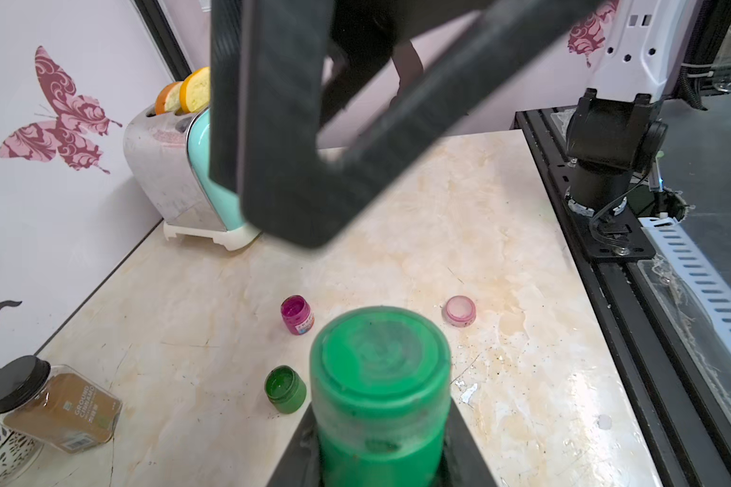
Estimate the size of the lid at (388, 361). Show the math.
Real span ~ 3.1 cm
Edge pixels: (310, 366), (449, 358)
Span in the image = sqrt((449 - 310)**2 + (366 - 358)**2) = 139 px
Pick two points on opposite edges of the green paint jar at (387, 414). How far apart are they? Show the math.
Real span ~ 2.9 cm
Edge pixels: (313, 414), (447, 414)
Span in the image = 447 - 313 = 134 px
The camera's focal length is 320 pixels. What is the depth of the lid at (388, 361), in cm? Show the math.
Depth = focal length * real span / span in the image = 320 * 3.1 / 139 = 7.1 cm
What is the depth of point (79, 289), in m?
0.528
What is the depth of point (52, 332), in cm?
48.9
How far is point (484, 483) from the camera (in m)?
0.066
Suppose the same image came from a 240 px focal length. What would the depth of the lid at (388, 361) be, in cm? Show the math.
Depth = focal length * real span / span in the image = 240 * 3.1 / 139 = 5.4 cm
